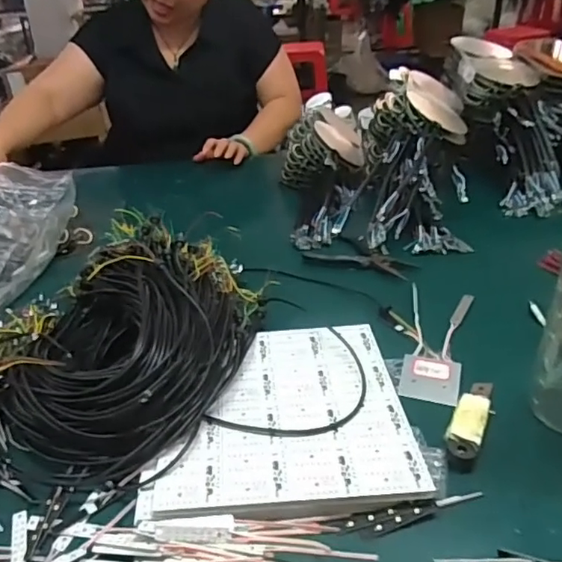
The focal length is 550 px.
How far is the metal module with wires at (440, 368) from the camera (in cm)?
62.9
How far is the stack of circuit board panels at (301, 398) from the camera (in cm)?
54.1
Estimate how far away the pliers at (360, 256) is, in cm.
77.0
